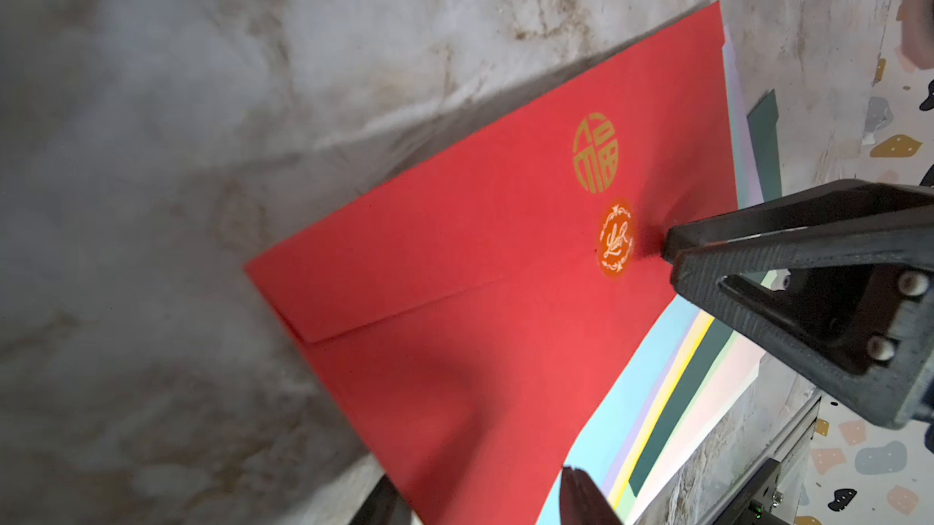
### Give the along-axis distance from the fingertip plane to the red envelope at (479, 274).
roughly 35 millimeters

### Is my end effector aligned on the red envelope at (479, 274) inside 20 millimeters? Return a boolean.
false

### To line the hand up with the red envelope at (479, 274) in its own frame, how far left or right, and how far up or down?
left by 2 millimeters, then up by 39 millimeters

